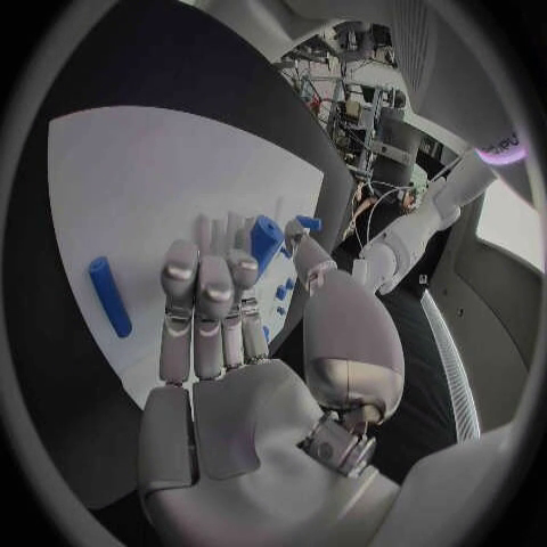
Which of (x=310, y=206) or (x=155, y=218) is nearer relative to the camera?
(x=155, y=218)

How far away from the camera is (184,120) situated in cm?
7.8

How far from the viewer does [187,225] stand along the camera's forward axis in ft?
0.38

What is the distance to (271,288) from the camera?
294mm

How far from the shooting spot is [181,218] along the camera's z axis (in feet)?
0.36

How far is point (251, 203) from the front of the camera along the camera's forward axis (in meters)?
0.17

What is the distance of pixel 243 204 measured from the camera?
15.7 cm

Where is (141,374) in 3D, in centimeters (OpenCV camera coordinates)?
(-13.8, 8.8, 11.8)

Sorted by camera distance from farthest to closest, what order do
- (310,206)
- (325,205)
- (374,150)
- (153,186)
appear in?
1. (374,150)
2. (325,205)
3. (310,206)
4. (153,186)

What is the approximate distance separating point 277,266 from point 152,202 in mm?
207

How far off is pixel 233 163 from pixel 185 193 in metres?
0.05

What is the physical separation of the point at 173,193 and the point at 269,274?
0.593ft

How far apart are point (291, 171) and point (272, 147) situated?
5.4 centimetres

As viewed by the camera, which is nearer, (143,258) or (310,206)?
(143,258)

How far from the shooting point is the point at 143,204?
0.263 feet

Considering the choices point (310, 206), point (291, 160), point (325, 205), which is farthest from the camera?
point (325, 205)

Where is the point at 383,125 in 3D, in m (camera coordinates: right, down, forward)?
(0.963, -0.990, 0.846)

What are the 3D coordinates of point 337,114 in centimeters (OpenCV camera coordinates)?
(59.0, -108.6, 96.9)

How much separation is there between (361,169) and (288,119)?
1237 millimetres

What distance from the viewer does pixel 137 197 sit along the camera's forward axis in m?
0.07

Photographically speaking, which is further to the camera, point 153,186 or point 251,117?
point 251,117

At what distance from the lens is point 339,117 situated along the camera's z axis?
0.99 metres

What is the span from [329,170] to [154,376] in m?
0.45
